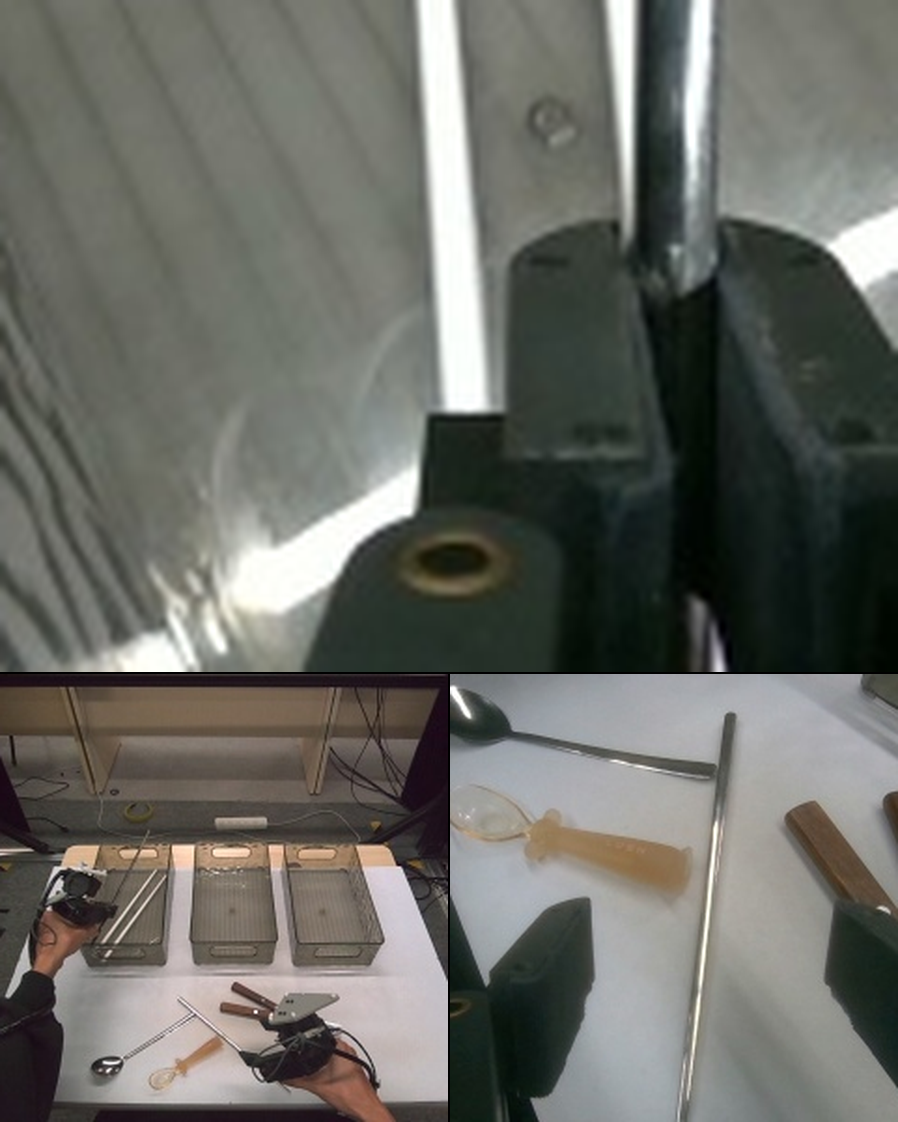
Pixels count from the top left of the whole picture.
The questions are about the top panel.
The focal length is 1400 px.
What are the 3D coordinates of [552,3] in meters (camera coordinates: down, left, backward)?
(-0.049, -0.015, -0.202)

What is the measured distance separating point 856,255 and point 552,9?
0.186ft

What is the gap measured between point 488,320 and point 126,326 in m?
0.049

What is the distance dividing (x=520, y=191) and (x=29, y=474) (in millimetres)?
78

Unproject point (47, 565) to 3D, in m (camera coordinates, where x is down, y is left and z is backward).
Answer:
(0.020, 0.036, -0.130)

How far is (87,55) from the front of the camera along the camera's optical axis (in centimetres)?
20.6

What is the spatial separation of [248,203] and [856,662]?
13.6 cm

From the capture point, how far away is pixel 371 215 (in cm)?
19.5

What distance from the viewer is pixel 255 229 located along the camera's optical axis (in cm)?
19.5

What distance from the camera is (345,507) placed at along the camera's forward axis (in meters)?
0.182

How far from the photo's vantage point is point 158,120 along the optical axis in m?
0.202

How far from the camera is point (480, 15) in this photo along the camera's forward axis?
203 millimetres

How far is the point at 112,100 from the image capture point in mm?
204

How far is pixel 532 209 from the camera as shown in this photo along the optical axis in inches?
7.59

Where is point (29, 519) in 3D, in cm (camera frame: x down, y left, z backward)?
(1.7, 3.9, -13.6)

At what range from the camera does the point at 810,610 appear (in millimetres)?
74

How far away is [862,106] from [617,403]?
0.128 m
